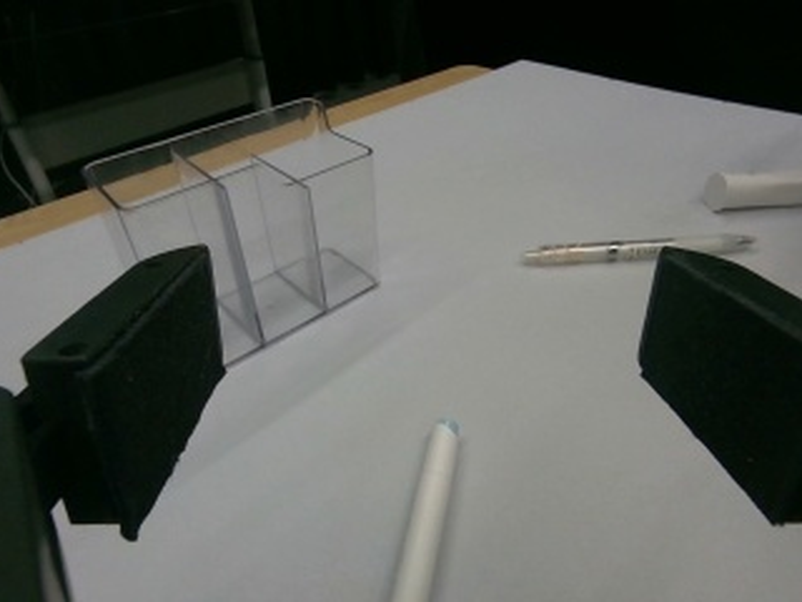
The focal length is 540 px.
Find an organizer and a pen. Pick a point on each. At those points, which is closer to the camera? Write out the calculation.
Organizer: at (254, 189), depth: about 24.3 cm
Pen: at (645, 249), depth: about 33.8 cm
Comparison: 24.3 < 33.8
Closer to the camera: organizer
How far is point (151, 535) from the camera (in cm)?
21.0
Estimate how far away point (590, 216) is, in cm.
38.6
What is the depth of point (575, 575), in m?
0.189
